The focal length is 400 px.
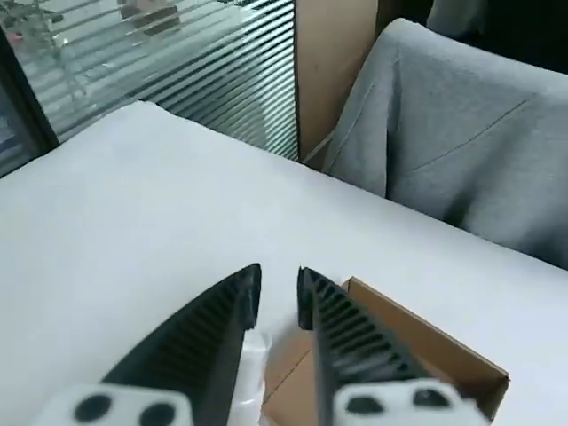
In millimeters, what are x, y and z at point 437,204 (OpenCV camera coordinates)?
(207, -12, 574)

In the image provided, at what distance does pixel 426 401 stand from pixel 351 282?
0.34 meters

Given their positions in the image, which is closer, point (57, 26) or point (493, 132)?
point (493, 132)

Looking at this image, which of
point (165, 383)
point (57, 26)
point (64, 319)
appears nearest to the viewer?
point (165, 383)

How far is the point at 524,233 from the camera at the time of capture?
19.79 inches

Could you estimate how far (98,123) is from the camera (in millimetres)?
693

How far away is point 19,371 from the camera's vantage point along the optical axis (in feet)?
1.28

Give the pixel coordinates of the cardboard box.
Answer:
(417, 347)

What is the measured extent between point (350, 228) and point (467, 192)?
0.16 meters

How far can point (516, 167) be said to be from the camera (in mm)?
461

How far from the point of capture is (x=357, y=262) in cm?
47.9

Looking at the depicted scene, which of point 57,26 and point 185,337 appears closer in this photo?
point 185,337

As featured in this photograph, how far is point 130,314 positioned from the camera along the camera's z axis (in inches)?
16.99

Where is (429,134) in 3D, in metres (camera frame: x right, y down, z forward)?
(0.178, -0.102, 0.521)

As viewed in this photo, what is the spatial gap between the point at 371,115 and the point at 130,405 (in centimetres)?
54.2

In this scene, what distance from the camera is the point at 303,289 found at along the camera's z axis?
12.1 cm

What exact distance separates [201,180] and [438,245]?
0.34 metres

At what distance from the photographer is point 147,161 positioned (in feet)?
2.03
